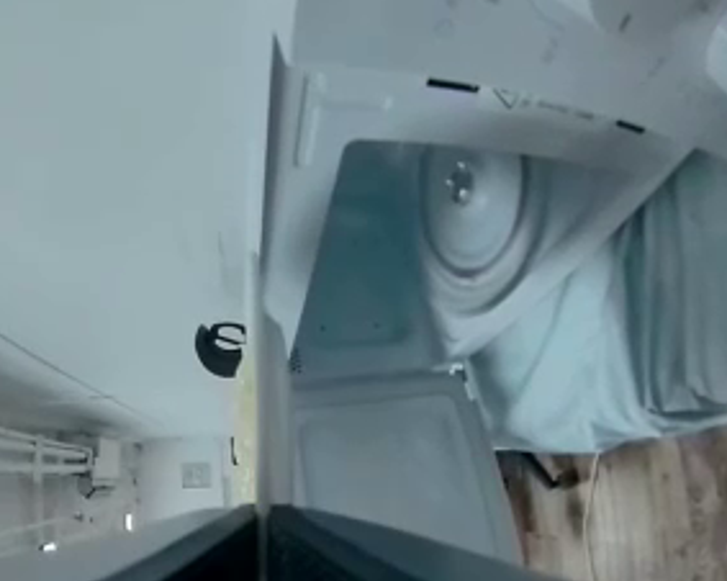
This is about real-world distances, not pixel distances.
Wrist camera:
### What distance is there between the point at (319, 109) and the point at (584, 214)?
About 20 cm.

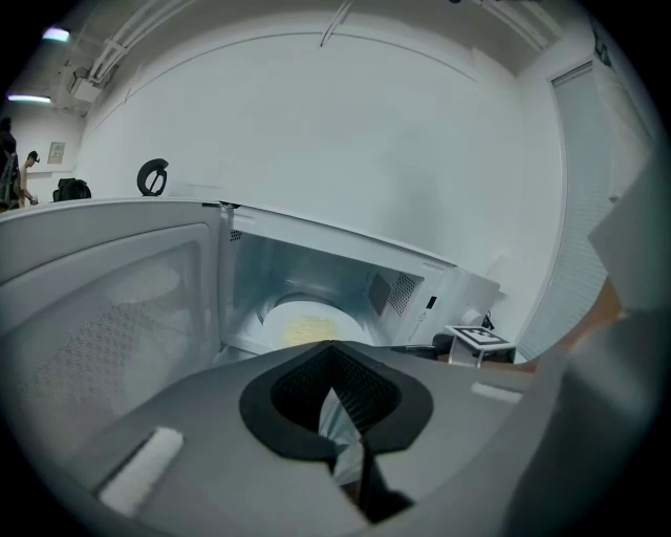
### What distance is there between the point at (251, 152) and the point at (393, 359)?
About 88 cm.

